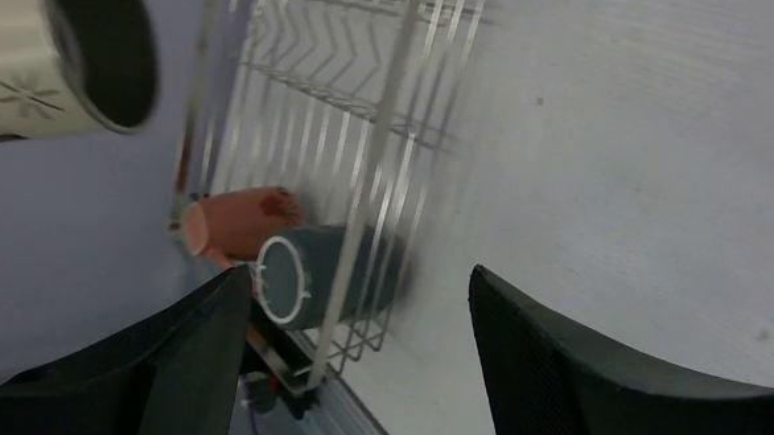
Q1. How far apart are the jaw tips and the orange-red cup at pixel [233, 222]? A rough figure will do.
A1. Looks like 38 centimeters.

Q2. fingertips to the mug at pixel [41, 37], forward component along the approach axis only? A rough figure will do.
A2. 6 centimeters along the approach axis.

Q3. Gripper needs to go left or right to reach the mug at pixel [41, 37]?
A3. Hmm, left.

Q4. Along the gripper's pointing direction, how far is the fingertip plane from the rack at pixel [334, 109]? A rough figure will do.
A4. The rack: 34 centimeters.

